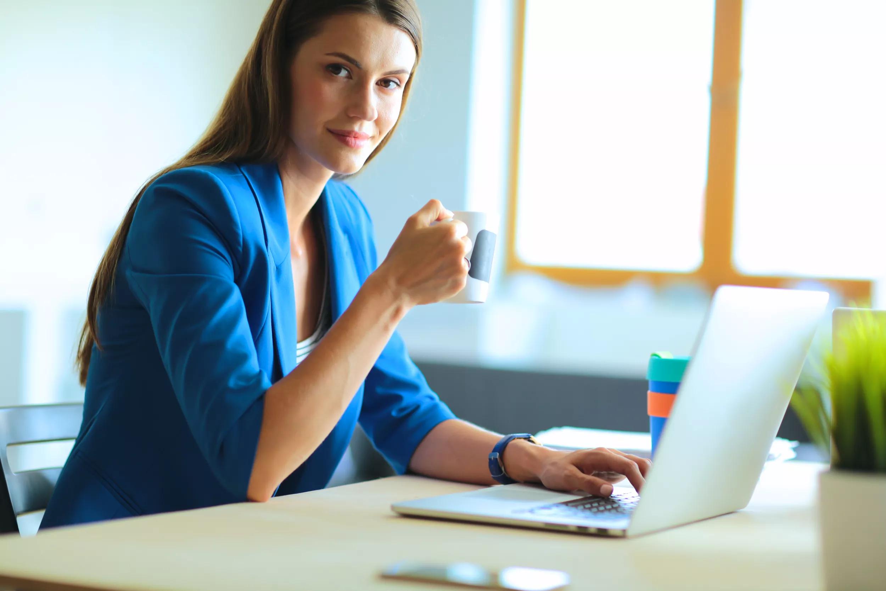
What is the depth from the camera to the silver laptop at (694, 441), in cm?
176.6
